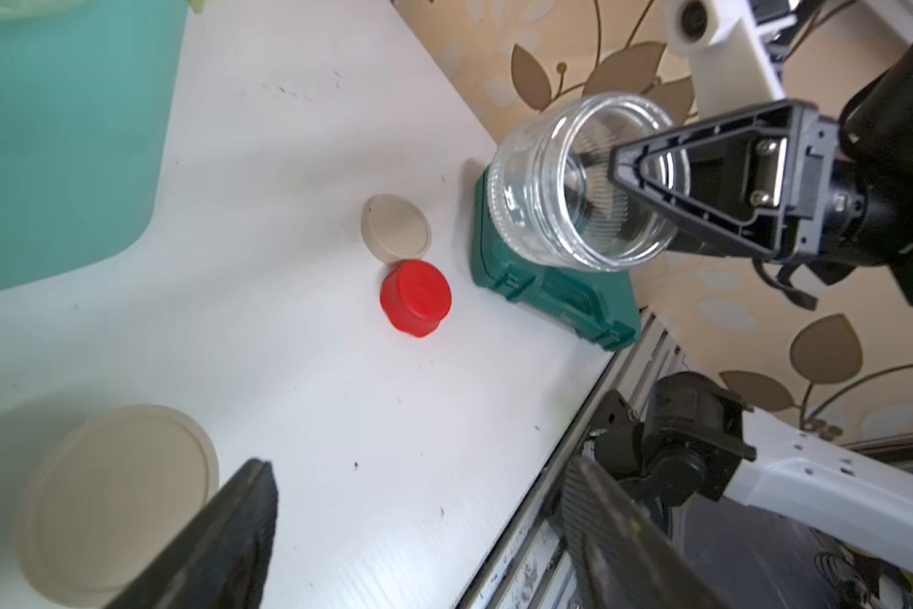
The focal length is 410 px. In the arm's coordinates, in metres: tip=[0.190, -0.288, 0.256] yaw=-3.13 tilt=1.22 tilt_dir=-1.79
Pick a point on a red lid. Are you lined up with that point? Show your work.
Red lid: at (416, 292)
Spot straight below the gripper: (220, 557)
Error right in the picture ≈ 0.117 m
Error up in the picture ≈ 0.200 m
Picture right, in the arm's axes = (cos(yaw), sin(yaw)) = (cos(-3.13), sin(-3.13)) = (-1.000, -0.012)
Picture up, in the arm's axes = (-sin(yaw), cos(yaw)) = (0.012, -1.000)
Move = error right × picture right + error up × picture up = 0.117 × (-1.000, -0.012) + 0.200 × (0.012, -1.000) = (-0.115, -0.201) m
New position = tip + move = (0.190, -0.288) + (-0.115, -0.201) = (0.075, -0.489) m
Length of the move = √((-0.115)² + (-0.201)²) = 0.232 m
Lined up (within 0.02 m)? 0.232 ≥ 0.02, so no
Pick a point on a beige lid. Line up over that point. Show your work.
Beige lid: at (125, 482)
Spot straight below the gripper: (220, 557)
Error right in the picture ≈ -0.063 m
Error up in the picture ≈ 0.022 m
Picture right, in the arm's axes = (cos(yaw), sin(yaw)) = (cos(-3.13), sin(-3.13)) = (-1.000, -0.012)
Picture up, in the arm's axes = (-sin(yaw), cos(yaw)) = (0.012, -1.000)
Move = error right × picture right + error up × picture up = -0.063 × (-1.000, -0.012) + 0.022 × (0.012, -1.000) = (0.063, -0.021) m
New position = tip + move = (0.190, -0.288) + (0.063, -0.021) = (0.253, -0.309) m
Length of the move = √(0.063² + (-0.021)²) = 0.066 m
Already lined up (within 0.02 m)? 0.066 ≥ 0.02, so no
